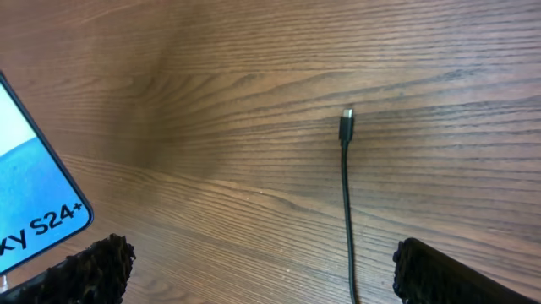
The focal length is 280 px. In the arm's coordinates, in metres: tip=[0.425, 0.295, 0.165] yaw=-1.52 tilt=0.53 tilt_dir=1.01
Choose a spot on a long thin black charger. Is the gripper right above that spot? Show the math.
Long thin black charger: pixel (347, 119)
Going straight down, the gripper lands at: (350, 167)
Offset right in the image: about -0.004 m
Offset up in the image: about 0.043 m
Image right, in the arm's axes = (cos(yaw), sin(yaw)) = (cos(-1.52), sin(-1.52)) = (0.051, -0.999)
Image up, in the arm's axes = (-sin(yaw), cos(yaw)) = (0.999, 0.051)
Move = offset right * image right + offset up * image up = -0.004 * (0.051, -0.999) + 0.043 * (0.999, 0.051) = (0.043, 0.006) m
Target = tip + move = (0.425, 0.295) + (0.043, 0.006) = (0.468, 0.301) m
Distance to move = sqrt(0.043^2 + 0.006^2) = 0.043 m
Lined up (within 0.02 m)? 0.043 >= 0.02, so no
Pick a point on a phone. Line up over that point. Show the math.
Phone: pixel (46, 209)
Going straight down, the gripper lands at: (350, 167)
Offset right in the image: about -0.126 m
Offset up in the image: about -0.004 m
Image right, in the arm's axes = (cos(yaw), sin(yaw)) = (cos(-1.52), sin(-1.52)) = (0.051, -0.999)
Image up, in the arm's axes = (-sin(yaw), cos(yaw)) = (0.999, 0.051)
Move = offset right * image right + offset up * image up = -0.126 * (0.051, -0.999) + (-0.004) * (0.999, 0.051) = (-0.010, 0.126) m
Target = tip + move = (0.425, 0.295) + (-0.010, 0.126) = (0.415, 0.421) m
Distance to move = sqrt((-0.010)^2 + 0.126^2) = 0.126 m
Already lined up (within 0.02 m)? 0.126 >= 0.02, so no
